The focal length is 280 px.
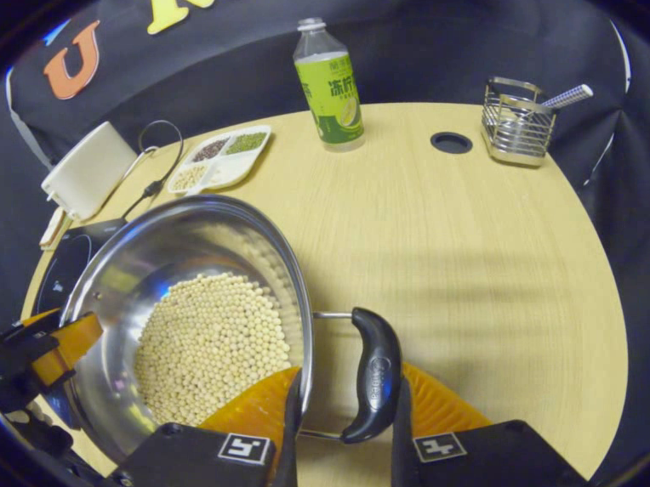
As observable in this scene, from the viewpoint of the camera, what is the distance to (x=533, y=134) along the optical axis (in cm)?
22.6

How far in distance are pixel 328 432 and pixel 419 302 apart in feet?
0.437

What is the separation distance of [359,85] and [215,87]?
315mm

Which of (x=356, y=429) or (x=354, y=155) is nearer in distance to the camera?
(x=356, y=429)

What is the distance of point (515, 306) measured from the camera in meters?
0.176

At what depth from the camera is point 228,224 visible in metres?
0.209

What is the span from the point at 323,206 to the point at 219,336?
0.180 meters

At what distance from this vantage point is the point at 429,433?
0.220 ft

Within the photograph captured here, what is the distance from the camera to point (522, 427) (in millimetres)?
52

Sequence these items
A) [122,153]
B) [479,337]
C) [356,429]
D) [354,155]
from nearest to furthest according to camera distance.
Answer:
[356,429] → [479,337] → [354,155] → [122,153]

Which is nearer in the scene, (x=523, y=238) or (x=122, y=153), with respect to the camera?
(x=523, y=238)

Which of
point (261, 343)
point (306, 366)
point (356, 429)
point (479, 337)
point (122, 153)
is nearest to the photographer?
point (356, 429)

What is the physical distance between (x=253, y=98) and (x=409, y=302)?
0.569m

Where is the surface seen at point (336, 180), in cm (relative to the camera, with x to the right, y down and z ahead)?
(1.3, -8.4, 31.3)

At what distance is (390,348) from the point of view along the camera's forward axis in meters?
0.118

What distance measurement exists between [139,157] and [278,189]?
0.485 metres

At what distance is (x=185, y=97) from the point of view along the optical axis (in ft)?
1.630

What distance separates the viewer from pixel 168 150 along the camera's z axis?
52.4 cm

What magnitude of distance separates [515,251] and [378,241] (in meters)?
0.130

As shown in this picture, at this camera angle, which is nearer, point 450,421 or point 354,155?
point 450,421

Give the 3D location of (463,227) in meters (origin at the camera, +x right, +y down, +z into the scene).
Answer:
(0.129, -0.019, 0.233)

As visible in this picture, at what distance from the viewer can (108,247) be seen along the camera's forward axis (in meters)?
0.211

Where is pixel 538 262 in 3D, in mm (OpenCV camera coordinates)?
(192, 15, 191)
